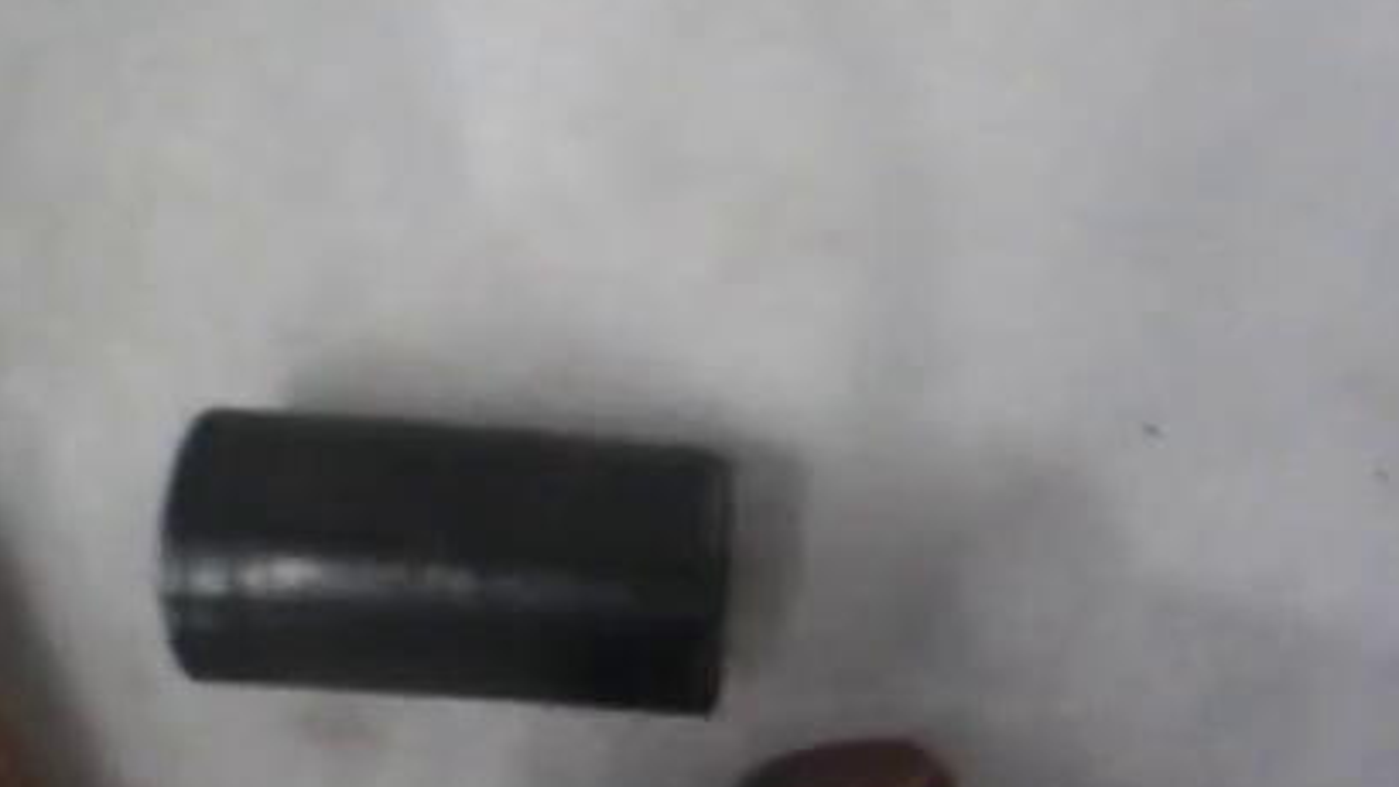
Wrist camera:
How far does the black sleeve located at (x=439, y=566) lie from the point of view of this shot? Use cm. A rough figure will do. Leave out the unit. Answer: 10
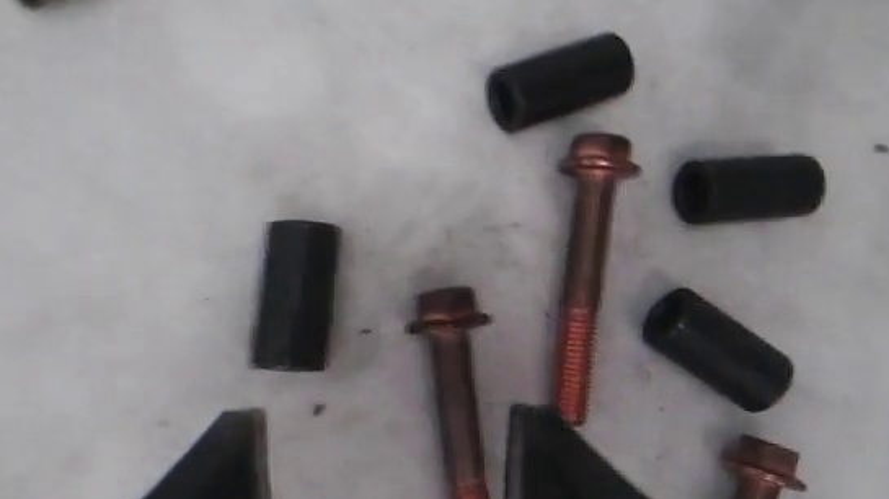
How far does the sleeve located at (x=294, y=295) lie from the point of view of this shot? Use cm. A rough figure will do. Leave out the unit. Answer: 19
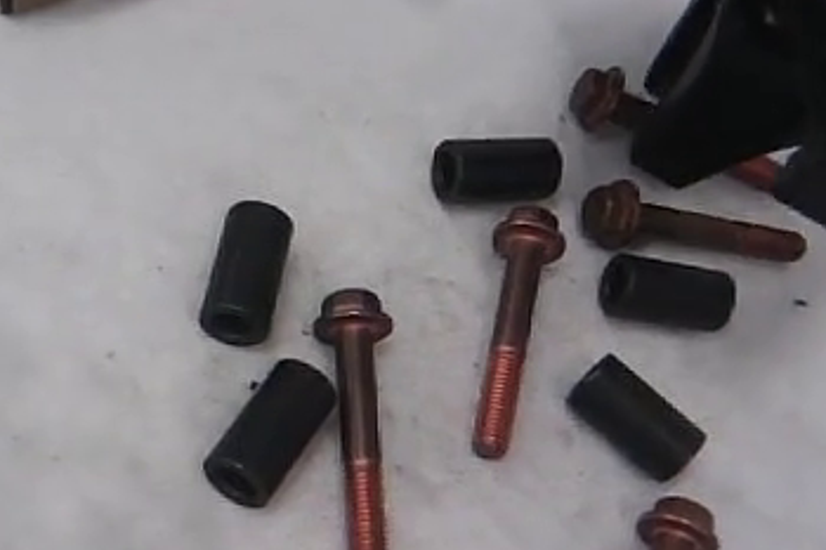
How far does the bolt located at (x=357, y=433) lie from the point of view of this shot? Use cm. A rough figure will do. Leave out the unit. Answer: 28
